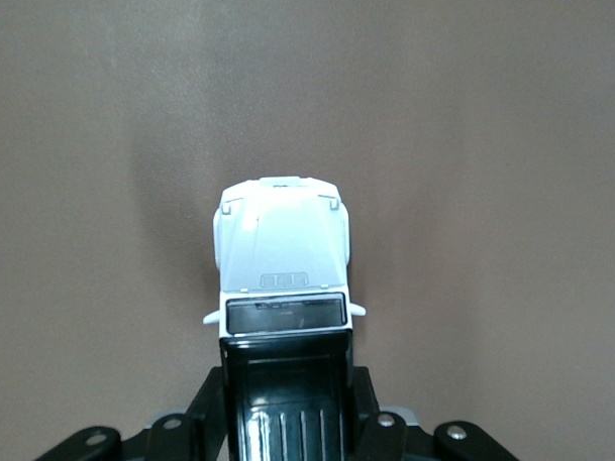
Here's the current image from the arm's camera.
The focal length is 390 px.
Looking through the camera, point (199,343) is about 17.8 cm away.
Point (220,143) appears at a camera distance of 17.1 cm.
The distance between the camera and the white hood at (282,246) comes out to 14.2 cm.
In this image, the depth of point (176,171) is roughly 17.1 cm.
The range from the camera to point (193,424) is 11.9 cm.
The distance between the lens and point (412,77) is 17.5 cm.
